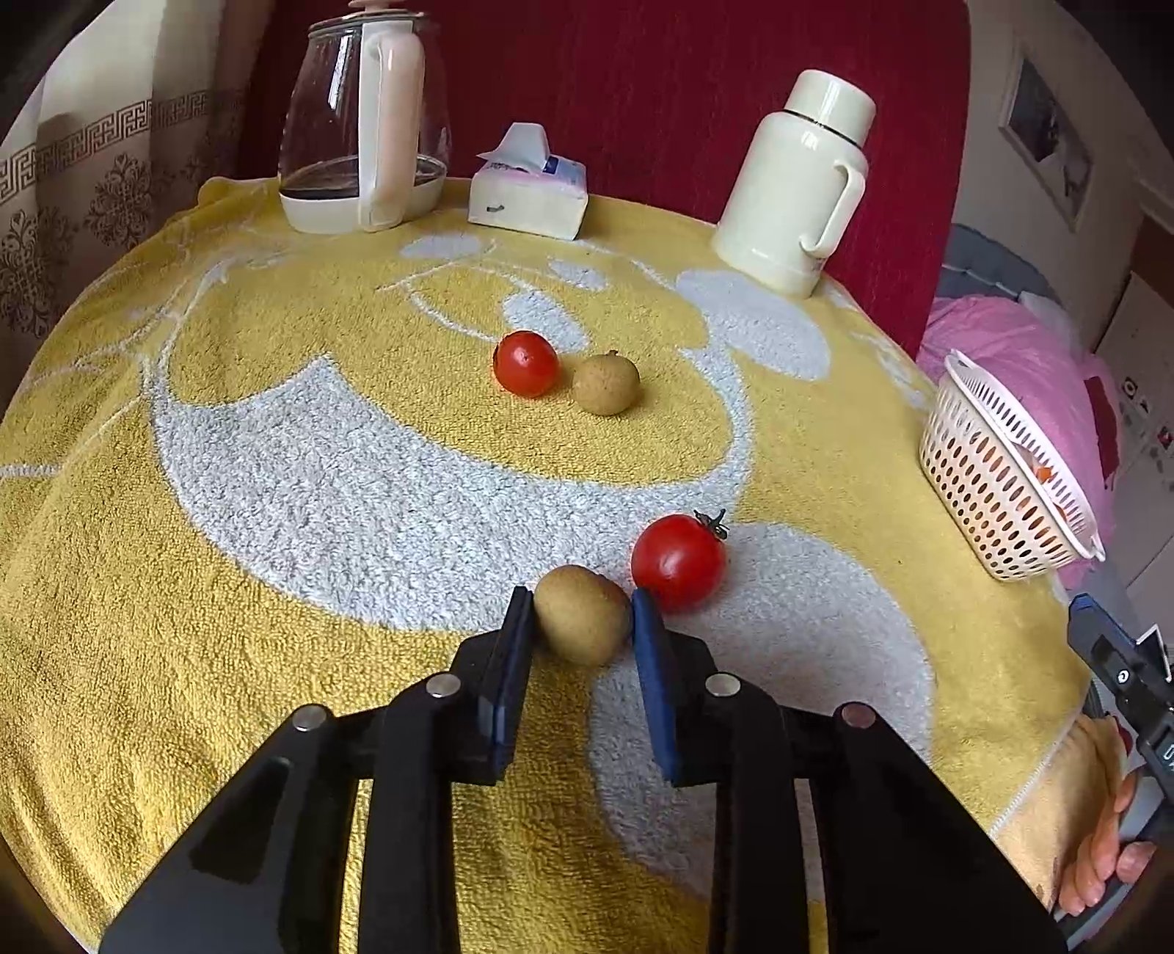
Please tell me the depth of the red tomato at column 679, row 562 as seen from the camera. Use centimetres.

12.6cm

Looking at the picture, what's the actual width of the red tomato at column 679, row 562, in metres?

0.029m

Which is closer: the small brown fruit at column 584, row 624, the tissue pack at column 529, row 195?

the small brown fruit

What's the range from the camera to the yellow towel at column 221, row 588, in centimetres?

10.3cm

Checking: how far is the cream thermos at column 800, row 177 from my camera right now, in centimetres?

30.8cm

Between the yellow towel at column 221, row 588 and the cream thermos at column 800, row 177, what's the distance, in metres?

0.488m

